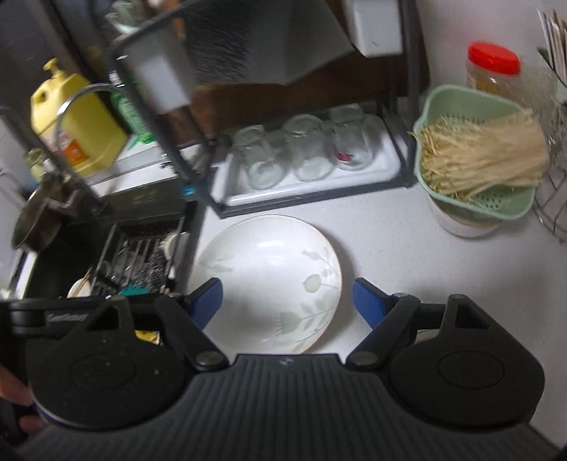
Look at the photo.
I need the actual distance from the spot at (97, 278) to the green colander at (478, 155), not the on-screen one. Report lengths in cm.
65.4 cm
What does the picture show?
A black gripper reaches over a kitchen counter with a white plate, upside-down glasses on a rack, a green basket of noodles and a sink on the left.
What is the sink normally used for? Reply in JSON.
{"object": "sink", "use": "washing dishes and hands"}
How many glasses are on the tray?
Three glasses
